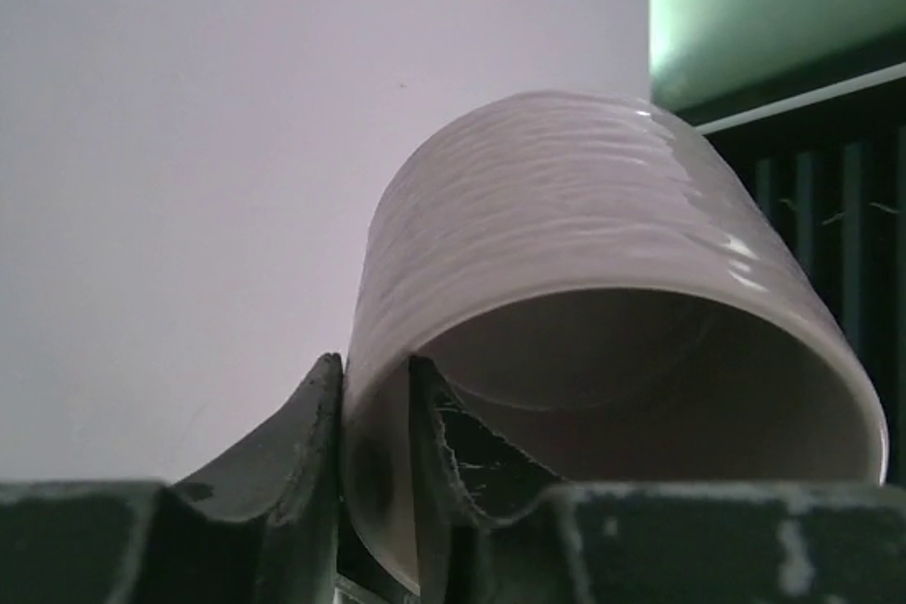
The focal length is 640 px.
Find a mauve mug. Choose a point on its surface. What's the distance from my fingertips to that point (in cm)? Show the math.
Where the fingertips would meet: pixel (376, 373), depth ≈ 14.9 cm
Mauve mug: pixel (568, 250), depth ≈ 9.6 cm
Ahead = object depth - fingertip depth = 9.6 - 14.9 = -5.3 cm
Right of the fingertips ≈ 3.0 cm
Down from the fingertips ≈ -2.5 cm
Straight-line distance = √(ahead² + right² + down²) = √((-5.3)² + 3.0² + (-2.5)²) = 6.6 cm
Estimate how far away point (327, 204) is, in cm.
79.8
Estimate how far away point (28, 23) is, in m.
0.70
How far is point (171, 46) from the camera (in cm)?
73.9
